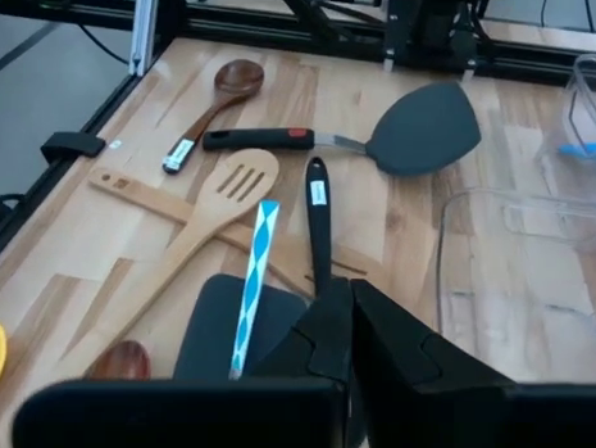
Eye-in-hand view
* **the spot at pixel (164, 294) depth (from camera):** 33.6 centimetres
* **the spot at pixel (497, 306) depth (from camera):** 33.5 centimetres
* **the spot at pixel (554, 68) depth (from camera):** 54.9 centimetres
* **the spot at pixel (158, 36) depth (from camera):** 59.4 centimetres
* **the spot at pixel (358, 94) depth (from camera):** 52.5 centimetres
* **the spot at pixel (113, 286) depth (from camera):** 34.0 centimetres
